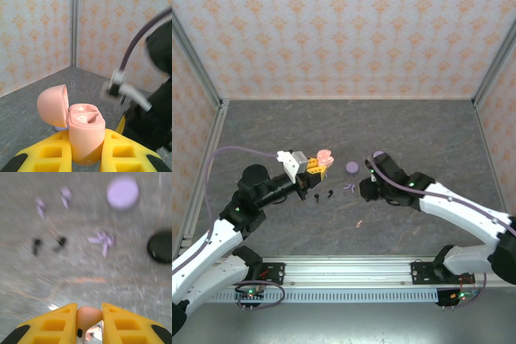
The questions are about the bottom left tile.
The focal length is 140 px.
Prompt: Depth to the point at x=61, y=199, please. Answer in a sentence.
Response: Measured from the camera, the point at x=61, y=199 is 27.1 centimetres away.

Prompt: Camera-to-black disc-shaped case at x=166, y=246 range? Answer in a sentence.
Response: The black disc-shaped case at x=166, y=246 sits 18.4 centimetres from the camera.

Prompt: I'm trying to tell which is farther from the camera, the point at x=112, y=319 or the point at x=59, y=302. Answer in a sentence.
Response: Between the point at x=59, y=302 and the point at x=112, y=319, the one that lies farther from the camera is the point at x=59, y=302.

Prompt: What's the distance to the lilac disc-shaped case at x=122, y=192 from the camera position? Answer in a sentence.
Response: Measured from the camera, the lilac disc-shaped case at x=122, y=192 is 21.2 centimetres away.

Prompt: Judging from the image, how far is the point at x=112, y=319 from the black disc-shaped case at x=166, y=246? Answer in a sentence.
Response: Taking depth into account, the point at x=112, y=319 and the black disc-shaped case at x=166, y=246 are 15.6 centimetres apart.

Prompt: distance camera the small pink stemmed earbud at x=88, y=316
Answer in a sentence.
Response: The distance between the lens and the small pink stemmed earbud at x=88, y=316 is 8.6 centimetres.

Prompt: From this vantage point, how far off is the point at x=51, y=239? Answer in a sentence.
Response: The point at x=51, y=239 appears at a camera distance of 26.8 centimetres.

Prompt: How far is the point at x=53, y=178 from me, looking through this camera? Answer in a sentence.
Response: Measured from the camera, the point at x=53, y=178 is 28.4 centimetres away.

